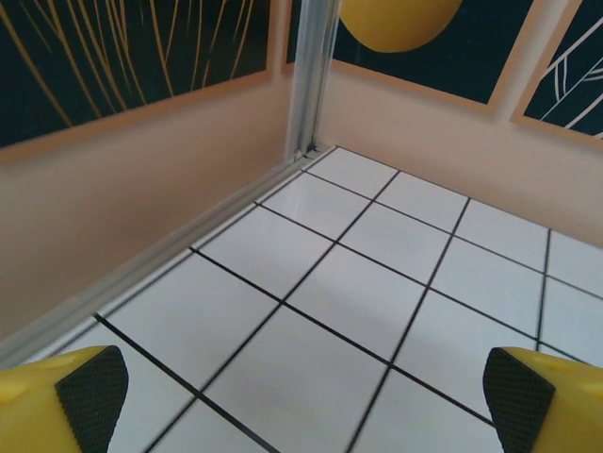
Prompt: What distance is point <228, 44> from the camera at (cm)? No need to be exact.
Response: Roughly 39 centimeters.

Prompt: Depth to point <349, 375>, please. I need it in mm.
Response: Roughly 270 millimeters.

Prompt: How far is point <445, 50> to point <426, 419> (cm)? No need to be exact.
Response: About 40 centimeters, straight-line.

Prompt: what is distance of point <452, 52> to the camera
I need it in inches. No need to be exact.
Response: Looks like 17 inches.

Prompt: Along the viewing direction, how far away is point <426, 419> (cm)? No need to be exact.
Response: Somewhere near 25 centimeters.

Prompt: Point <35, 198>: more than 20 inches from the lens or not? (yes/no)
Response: No.

